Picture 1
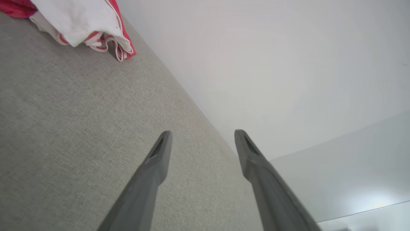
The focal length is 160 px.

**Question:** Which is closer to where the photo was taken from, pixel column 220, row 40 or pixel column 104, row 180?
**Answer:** pixel column 104, row 180

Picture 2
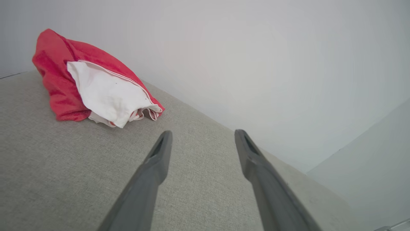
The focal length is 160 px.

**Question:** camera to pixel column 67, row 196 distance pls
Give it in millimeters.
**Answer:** 162

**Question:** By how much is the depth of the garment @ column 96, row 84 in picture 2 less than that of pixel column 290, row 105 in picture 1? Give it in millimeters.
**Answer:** 386

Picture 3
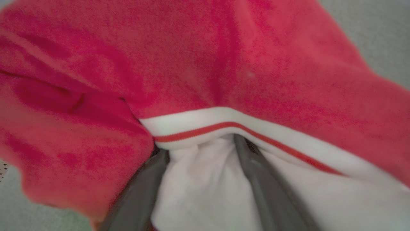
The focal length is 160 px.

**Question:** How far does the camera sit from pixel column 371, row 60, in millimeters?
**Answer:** 110

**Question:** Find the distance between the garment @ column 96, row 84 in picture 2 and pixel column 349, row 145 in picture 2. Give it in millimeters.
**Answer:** 964

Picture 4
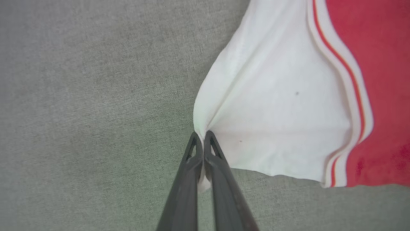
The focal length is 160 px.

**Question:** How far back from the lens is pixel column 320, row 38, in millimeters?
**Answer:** 114

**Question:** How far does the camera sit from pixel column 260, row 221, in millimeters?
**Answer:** 137

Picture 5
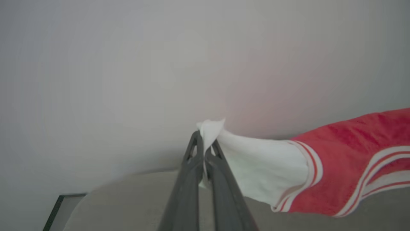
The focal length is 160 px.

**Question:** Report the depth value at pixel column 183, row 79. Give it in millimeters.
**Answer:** 291

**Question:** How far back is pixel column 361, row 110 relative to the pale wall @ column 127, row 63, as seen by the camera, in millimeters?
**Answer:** 77

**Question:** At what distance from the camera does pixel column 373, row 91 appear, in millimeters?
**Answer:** 316

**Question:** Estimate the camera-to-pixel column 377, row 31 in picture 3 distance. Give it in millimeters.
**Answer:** 115

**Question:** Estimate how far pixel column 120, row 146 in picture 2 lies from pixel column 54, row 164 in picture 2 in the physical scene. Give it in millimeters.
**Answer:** 76

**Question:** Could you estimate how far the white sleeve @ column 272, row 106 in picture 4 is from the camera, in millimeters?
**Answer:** 119

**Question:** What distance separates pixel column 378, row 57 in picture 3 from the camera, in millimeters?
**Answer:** 111

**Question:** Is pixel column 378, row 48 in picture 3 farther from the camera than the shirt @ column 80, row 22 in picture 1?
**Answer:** No

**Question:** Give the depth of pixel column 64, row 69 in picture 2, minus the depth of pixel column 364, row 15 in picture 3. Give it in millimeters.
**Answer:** 88

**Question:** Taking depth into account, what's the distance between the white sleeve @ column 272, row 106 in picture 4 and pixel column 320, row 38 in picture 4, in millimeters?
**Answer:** 61

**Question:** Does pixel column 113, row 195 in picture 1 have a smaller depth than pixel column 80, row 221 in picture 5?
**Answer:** Yes

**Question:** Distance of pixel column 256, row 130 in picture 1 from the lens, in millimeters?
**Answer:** 707

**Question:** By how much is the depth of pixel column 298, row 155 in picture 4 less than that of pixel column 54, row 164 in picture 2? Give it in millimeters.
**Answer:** 53

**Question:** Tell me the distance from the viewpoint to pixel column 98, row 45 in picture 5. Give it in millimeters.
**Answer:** 260

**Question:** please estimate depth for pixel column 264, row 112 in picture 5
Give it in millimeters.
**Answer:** 347

